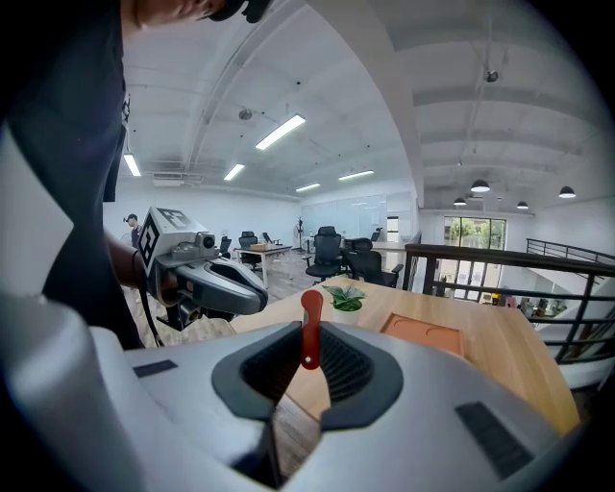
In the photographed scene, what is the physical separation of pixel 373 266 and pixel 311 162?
16.015 feet

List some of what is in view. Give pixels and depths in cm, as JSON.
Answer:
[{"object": "orange box", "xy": [423, 337], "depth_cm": 31.6}]

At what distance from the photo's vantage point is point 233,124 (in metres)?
2.536

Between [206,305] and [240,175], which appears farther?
[240,175]

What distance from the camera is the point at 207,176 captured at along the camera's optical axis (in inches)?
161.22

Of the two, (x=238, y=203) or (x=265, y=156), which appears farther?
(x=238, y=203)

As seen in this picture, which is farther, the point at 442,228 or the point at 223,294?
the point at 442,228

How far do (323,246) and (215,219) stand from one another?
4.084 meters

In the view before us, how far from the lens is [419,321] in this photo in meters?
0.385

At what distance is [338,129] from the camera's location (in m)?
3.153

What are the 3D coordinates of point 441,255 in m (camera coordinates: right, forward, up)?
(0.817, 0.711, -0.040)

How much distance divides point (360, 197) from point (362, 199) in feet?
0.367

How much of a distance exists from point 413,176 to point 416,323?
322.6cm

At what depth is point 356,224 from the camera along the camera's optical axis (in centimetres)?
554.1

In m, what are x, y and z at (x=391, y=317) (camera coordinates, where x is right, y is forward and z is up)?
(0.281, 0.428, -0.235)

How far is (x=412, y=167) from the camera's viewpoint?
203.6 cm

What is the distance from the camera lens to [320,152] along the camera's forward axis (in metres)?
4.278

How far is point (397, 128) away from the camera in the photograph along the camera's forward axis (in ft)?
3.652
